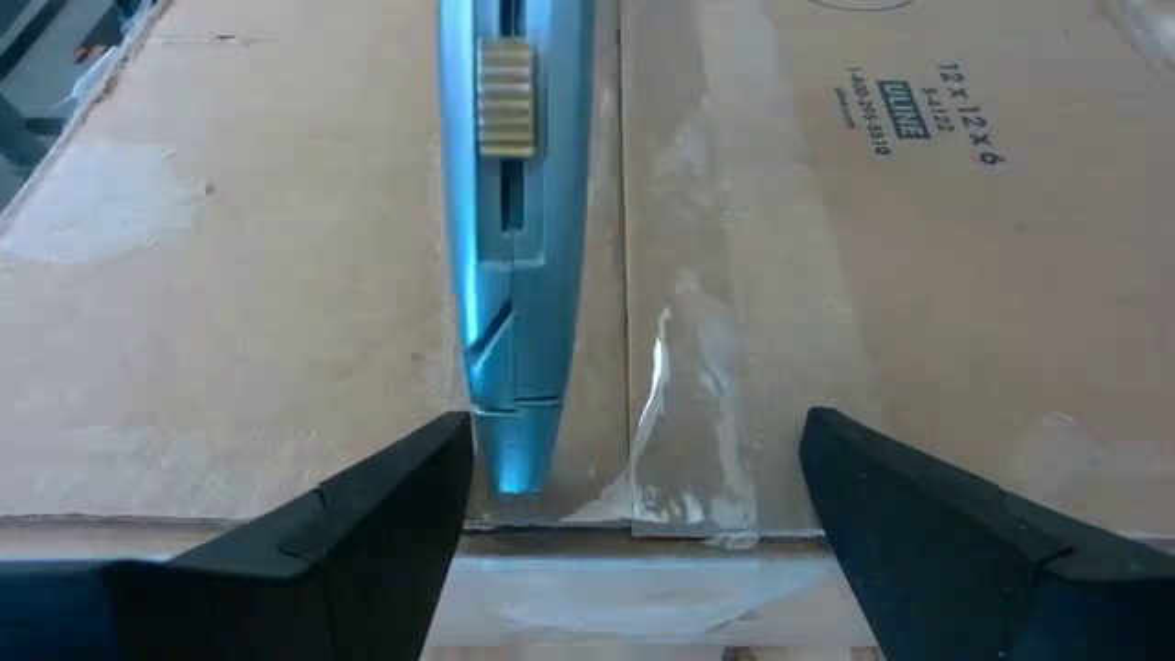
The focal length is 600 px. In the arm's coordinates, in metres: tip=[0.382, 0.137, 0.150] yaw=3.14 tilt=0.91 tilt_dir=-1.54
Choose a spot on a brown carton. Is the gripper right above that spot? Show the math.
Brown carton: at (882, 241)
Where the gripper would land: (645, 444)
Gap right in the image ≈ 0.057 m
Gap up in the image ≈ 0.050 m
Image right, in the arm's axes = (cos(yaw), sin(yaw)) = (cos(3.14), sin(3.14)) = (-1.000, 0.002)
Image up, in the arm's axes = (-sin(yaw), cos(yaw)) = (-0.002, -1.000)
Move = gap right · image right + gap up · image up = 0.057 · (-1.000, 0.002) + 0.050 · (-0.002, -1.000) = (-0.057, -0.050) m
Goal = tip + move = (0.382, 0.137) + (-0.057, -0.050) = (0.325, 0.087) m
Length of the move = √((-0.057)² + (-0.050)²) = 0.076 m
Lined up (within 0.02 m)? 0.076 ≥ 0.02, so no
